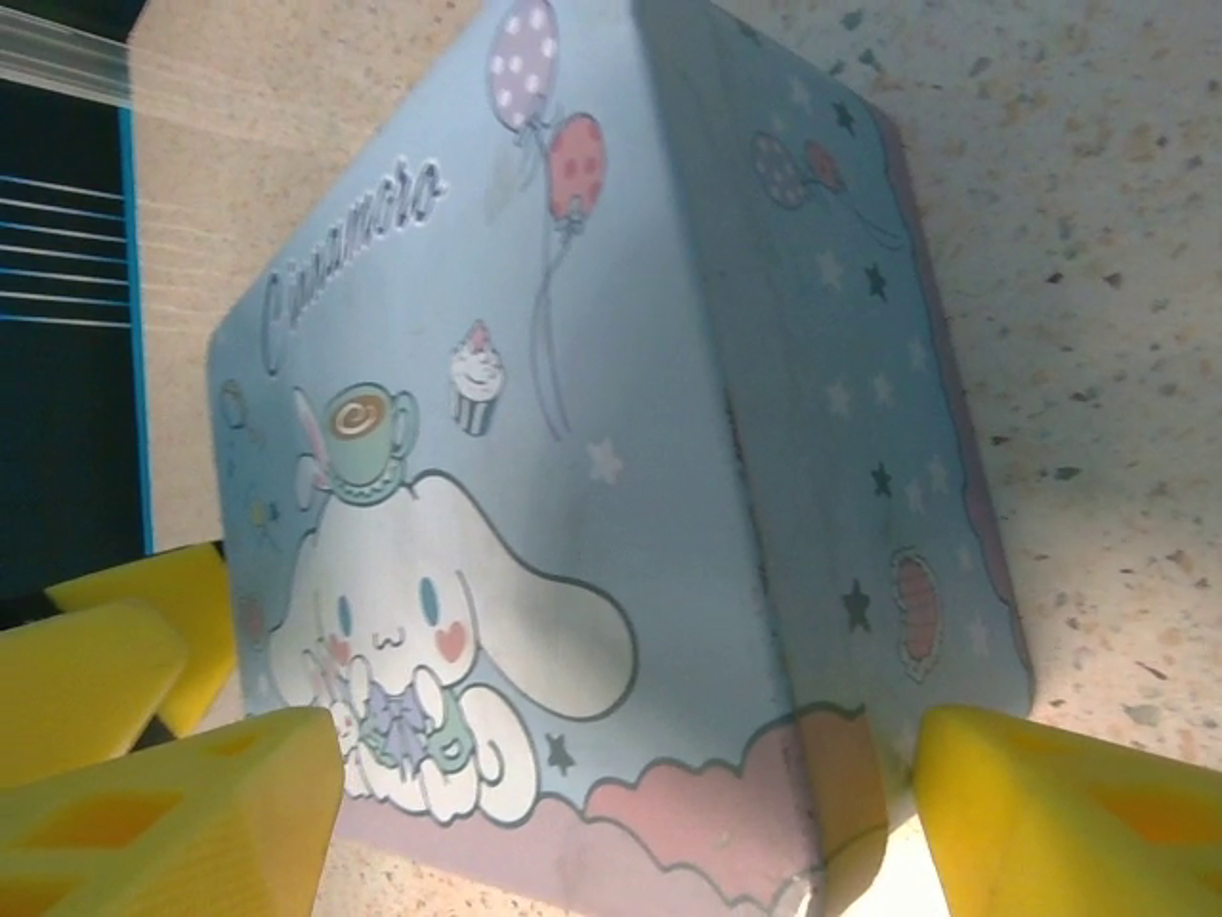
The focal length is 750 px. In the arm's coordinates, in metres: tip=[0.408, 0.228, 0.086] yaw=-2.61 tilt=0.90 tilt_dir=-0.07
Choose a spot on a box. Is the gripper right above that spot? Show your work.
Box: pixel (608, 520)
Spot straight below the gripper: (624, 744)
Gap right in the image ~ -0.001 m
Gap up in the image ~ 0.028 m
Image right, in the arm's axes = (cos(yaw), sin(yaw)) = (cos(-2.61), sin(-2.61)) = (-0.862, -0.507)
Image up, in the arm's axes = (-sin(yaw), cos(yaw)) = (0.507, -0.862)
Move = gap right * image right + gap up * image up = -0.001 * (-0.862, -0.507) + 0.028 * (0.507, -0.862) = (0.015, -0.024) m
Target = tip + move = (0.408, 0.228) + (0.015, -0.024) = (0.423, 0.204) m
Length of the move = sqrt(0.015**2 + (-0.024)**2) = 0.028 m
Lined up (within 0.02 m)? 0.028 >= 0.02, so no
